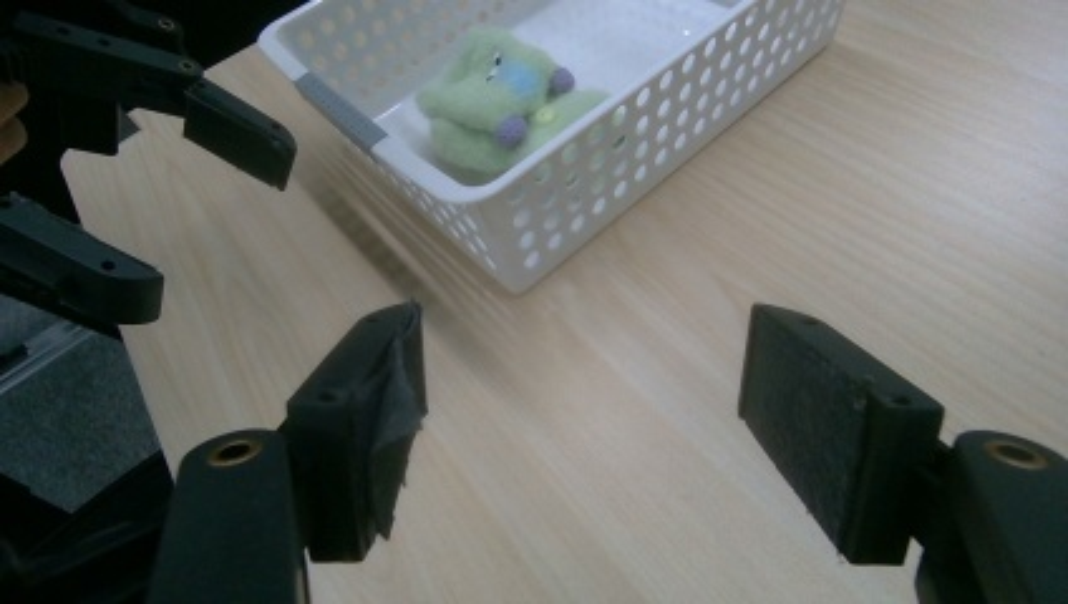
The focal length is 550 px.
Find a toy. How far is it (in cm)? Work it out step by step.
Location: (502, 101)
Edges: (453, 166), (545, 56)
Span in pixels = √((545 − 453)² + (166 − 56)²) = 143 px
True span ≈ 7.9 cm
Distance from the camera = focal length × true span / span in pixels = 550 × 7.9 / 143 = 30.4 cm
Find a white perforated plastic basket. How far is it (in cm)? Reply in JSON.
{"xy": [688, 59], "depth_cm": 24.3}
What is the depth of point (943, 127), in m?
0.292
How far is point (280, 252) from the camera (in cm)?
32.8
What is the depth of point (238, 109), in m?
0.194
